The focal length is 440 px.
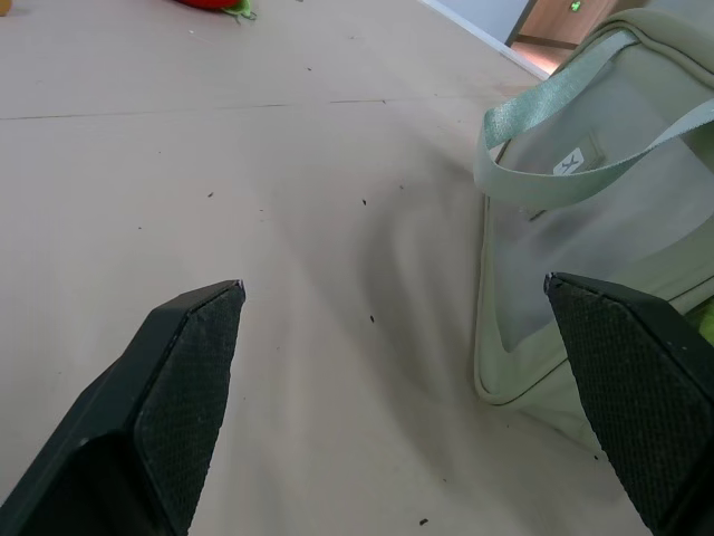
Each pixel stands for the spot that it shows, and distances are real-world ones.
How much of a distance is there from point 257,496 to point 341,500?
29 millimetres

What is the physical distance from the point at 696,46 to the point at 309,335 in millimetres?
218

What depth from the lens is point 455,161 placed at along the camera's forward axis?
1.236 feet

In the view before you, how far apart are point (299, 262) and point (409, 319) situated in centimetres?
6.3

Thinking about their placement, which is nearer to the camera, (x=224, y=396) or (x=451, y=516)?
(x=224, y=396)

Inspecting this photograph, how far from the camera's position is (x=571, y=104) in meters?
0.252

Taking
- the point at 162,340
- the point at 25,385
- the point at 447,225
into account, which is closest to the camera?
the point at 162,340

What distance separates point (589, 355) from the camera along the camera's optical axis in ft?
0.278

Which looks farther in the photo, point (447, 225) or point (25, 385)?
point (447, 225)

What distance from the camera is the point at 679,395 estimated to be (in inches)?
2.42

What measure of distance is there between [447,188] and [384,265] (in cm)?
12.1

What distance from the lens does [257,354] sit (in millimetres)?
176

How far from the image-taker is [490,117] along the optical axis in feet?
0.824

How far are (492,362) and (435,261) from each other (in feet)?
0.232

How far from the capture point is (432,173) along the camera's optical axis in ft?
1.129

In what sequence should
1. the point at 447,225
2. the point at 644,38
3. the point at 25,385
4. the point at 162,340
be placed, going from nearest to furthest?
the point at 162,340
the point at 25,385
the point at 644,38
the point at 447,225

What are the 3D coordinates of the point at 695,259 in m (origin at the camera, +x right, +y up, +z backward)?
(0.110, 0.003, -0.142)

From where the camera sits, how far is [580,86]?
0.244m

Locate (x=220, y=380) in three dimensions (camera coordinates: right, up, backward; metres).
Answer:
(-0.027, -0.022, -0.085)

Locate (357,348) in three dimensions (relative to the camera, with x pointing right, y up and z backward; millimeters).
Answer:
(-1, -36, -198)

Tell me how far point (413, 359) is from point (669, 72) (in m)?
0.182

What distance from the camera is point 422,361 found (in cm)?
20.6
